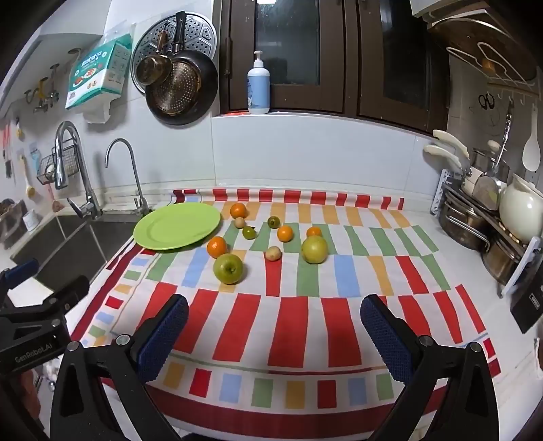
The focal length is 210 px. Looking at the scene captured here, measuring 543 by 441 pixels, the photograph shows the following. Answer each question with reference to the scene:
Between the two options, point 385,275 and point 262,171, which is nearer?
point 385,275

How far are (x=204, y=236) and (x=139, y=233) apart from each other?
0.569 ft

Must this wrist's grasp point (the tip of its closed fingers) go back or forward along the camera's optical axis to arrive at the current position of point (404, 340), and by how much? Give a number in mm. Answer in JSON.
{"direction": "back", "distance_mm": 66}

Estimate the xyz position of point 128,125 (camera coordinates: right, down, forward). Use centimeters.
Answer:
(-47.3, -35.0, 48.7)

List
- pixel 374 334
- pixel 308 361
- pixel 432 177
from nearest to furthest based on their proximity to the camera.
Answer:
pixel 374 334 → pixel 308 361 → pixel 432 177

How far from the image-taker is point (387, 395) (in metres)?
0.168

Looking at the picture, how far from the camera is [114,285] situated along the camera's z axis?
306 mm

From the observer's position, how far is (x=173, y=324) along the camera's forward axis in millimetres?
83

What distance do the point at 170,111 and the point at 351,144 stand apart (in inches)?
19.65

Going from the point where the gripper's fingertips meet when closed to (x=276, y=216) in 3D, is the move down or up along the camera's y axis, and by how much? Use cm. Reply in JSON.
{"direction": "up", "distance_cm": 7.5}

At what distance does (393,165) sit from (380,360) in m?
0.526

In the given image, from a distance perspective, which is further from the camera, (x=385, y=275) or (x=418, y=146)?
(x=418, y=146)

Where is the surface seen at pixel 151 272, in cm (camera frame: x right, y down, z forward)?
(-23.2, 7.4, 34.0)

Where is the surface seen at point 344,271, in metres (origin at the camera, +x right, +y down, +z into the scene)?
(0.126, 0.069, 0.359)

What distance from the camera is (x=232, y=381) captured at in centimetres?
19.7

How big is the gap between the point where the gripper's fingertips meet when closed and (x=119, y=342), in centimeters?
9.6

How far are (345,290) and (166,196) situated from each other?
0.592 meters

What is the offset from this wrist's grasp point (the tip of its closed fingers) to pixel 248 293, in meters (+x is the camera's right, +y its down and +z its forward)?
(-0.043, 0.058, 0.189)

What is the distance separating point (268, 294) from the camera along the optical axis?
316 mm

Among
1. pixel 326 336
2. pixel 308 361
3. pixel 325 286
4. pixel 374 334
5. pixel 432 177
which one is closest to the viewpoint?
pixel 374 334

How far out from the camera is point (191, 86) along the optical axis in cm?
39.9

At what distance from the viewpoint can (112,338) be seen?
21.6 centimetres

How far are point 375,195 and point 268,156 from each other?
13.08 inches

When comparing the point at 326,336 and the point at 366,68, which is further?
the point at 366,68

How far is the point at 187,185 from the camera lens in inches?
23.69

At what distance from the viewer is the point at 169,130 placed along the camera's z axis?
0.505 metres

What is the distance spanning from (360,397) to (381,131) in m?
0.594
